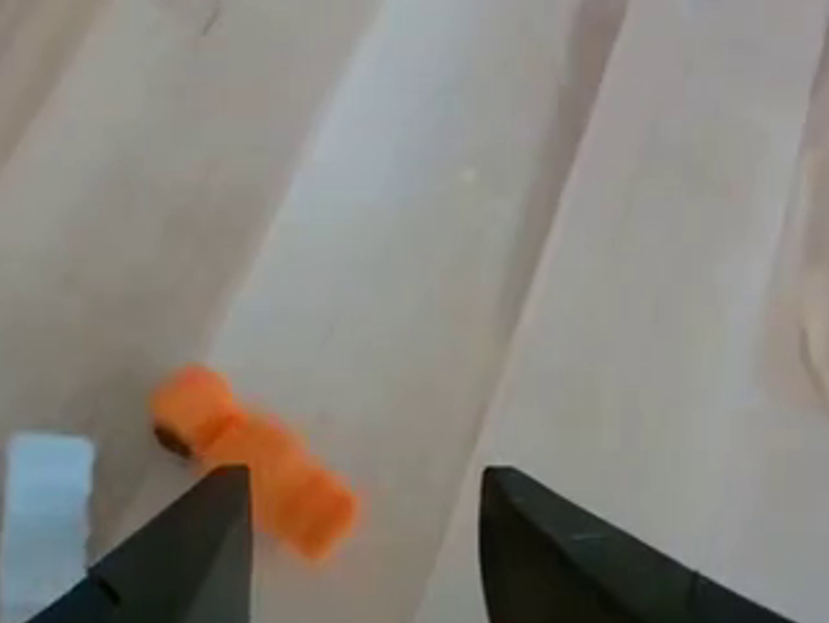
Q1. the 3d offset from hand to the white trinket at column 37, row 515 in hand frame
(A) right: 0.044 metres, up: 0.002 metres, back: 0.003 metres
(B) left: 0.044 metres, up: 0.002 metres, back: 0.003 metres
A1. B

